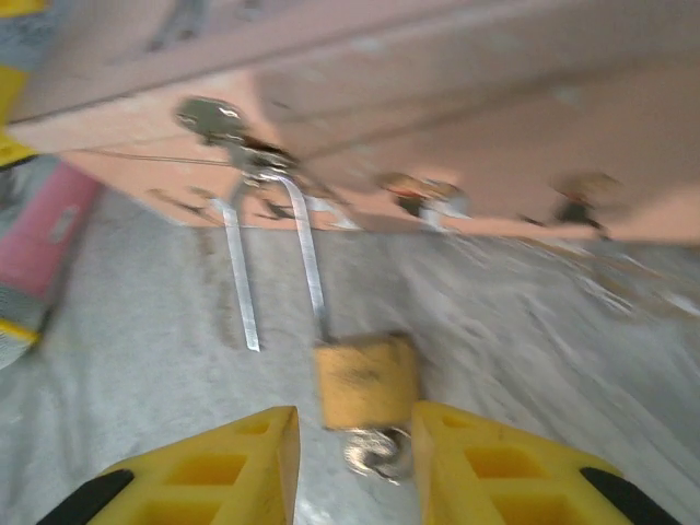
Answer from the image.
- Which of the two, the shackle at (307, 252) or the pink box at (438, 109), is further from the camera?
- the shackle
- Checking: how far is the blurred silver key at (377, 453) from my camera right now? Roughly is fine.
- 5 inches
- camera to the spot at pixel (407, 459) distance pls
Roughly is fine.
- 5 inches
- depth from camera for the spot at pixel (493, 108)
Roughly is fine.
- 3 inches
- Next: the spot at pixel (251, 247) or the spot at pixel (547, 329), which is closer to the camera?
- the spot at pixel (547, 329)
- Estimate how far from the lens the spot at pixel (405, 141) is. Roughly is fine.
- 4 inches
